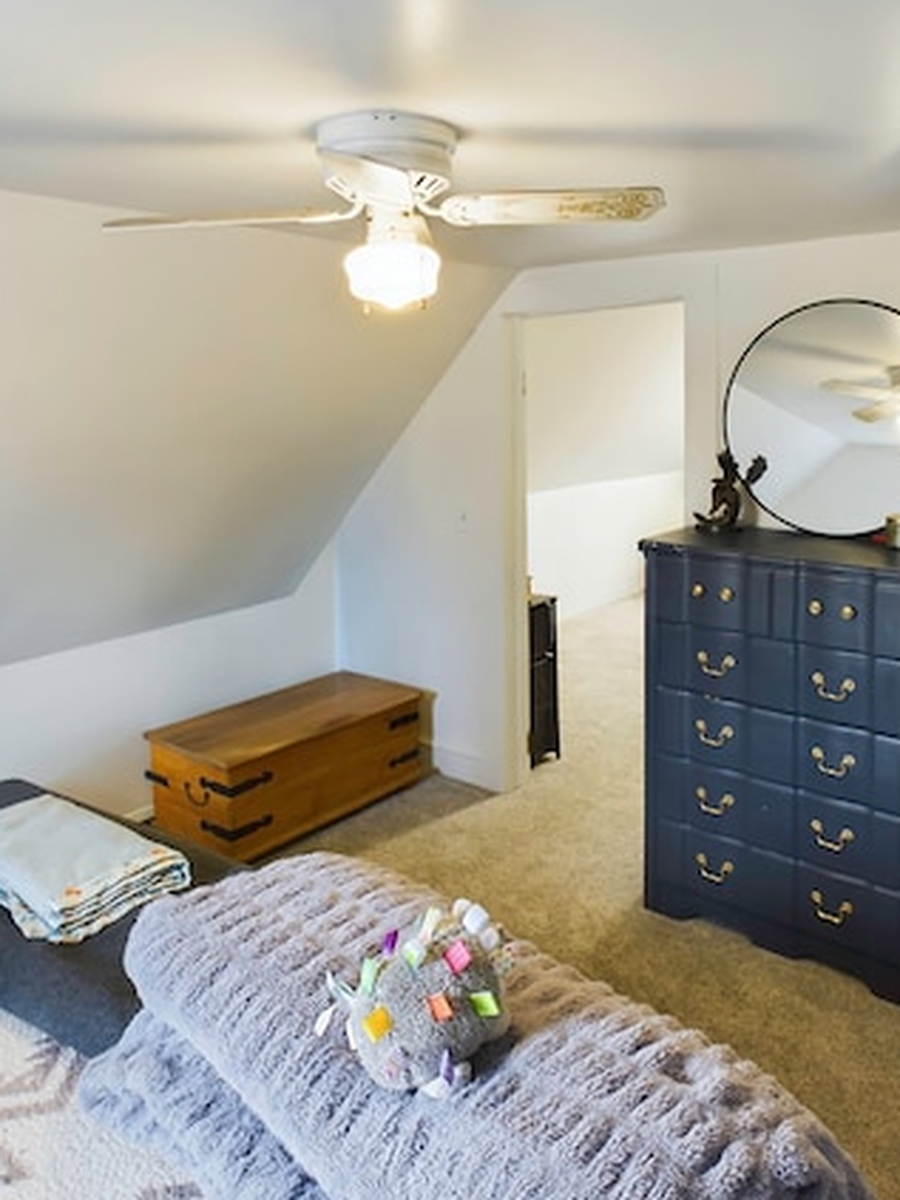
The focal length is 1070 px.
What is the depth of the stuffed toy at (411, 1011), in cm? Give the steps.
Edges: (429, 906), (429, 1097)
True size ≈ 21.2 cm
Size in pixels = 1097 - 906 = 191 px
Distance = focal length · true size / size in pixels = 1070 · 21.2 / 191 = 118.8 cm
